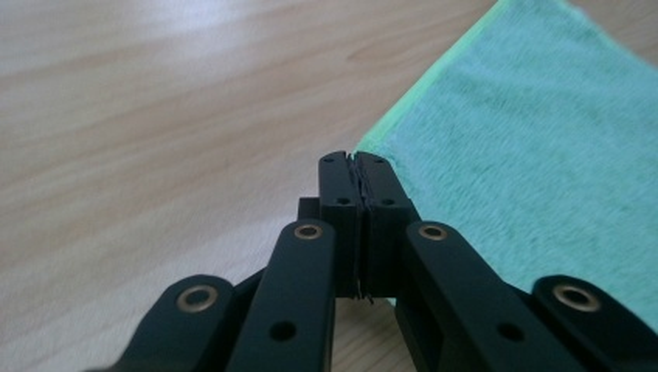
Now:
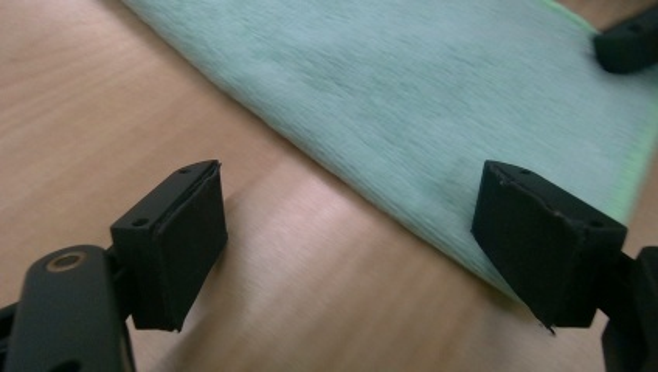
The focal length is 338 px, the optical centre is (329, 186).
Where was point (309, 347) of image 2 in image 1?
out of view
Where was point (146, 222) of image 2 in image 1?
on the gripper
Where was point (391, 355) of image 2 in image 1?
out of view
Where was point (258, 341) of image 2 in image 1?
out of view
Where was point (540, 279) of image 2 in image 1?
on the gripper
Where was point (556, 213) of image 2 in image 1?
on the gripper
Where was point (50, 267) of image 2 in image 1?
on the gripper
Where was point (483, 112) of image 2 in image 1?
out of view
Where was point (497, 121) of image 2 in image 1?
out of view
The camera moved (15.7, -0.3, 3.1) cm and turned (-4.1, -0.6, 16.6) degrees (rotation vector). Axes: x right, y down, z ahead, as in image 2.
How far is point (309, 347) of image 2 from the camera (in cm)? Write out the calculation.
Same point in image 1: out of view, so can't triangulate
Estimated depth ≈ 9.1 cm
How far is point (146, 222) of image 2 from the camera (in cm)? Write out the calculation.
Same point in image 1: it moves with the camera, so can't triangulate
Estimated depth ≈ 6.3 cm
